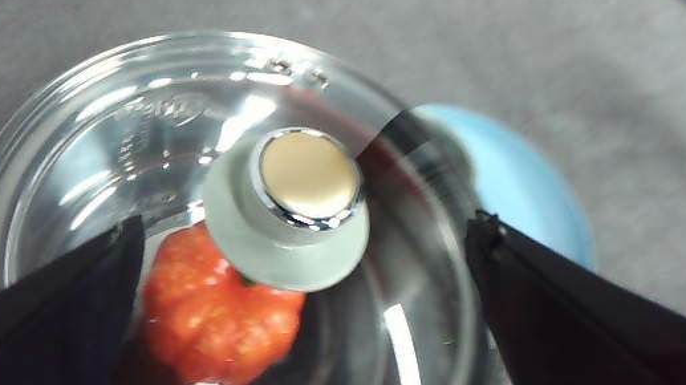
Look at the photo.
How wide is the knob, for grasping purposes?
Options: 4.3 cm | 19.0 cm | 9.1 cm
4.3 cm
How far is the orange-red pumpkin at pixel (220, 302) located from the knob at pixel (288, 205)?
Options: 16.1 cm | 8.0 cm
8.0 cm
